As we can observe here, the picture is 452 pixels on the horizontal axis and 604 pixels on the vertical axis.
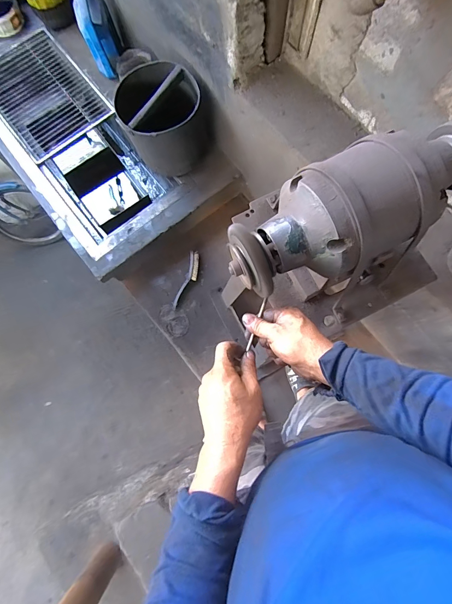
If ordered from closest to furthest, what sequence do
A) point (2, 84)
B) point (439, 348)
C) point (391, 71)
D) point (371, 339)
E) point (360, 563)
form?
point (360, 563) < point (391, 71) < point (439, 348) < point (371, 339) < point (2, 84)

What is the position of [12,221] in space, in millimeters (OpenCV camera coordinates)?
(-1433, -542, 2104)

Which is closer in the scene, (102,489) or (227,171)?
(227,171)

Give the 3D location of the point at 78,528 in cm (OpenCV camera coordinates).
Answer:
(-79.8, 122.4, 174.8)

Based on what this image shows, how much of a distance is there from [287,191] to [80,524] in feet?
6.85

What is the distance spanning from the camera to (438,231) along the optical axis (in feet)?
2.80

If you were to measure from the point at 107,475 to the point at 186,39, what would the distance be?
224.7cm

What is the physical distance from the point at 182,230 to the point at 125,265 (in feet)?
0.93

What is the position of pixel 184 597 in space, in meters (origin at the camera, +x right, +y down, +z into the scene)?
(-0.039, 0.272, 0.300)

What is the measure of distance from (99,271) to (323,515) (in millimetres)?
1222

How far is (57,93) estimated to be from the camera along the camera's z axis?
4.953 feet

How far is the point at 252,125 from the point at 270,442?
3.160ft

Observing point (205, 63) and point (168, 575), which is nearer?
point (168, 575)

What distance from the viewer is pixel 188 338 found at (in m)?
1.36

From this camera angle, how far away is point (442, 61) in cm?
66.7

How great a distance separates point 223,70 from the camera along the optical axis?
984 millimetres

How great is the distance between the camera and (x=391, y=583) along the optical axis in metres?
0.21

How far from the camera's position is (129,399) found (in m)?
2.13

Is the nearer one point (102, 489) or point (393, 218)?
point (393, 218)

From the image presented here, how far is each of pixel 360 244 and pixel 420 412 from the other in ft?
0.68

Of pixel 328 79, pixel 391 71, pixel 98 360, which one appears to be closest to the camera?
pixel 391 71

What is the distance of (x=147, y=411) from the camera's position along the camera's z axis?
216.9 cm

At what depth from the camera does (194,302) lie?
1385mm
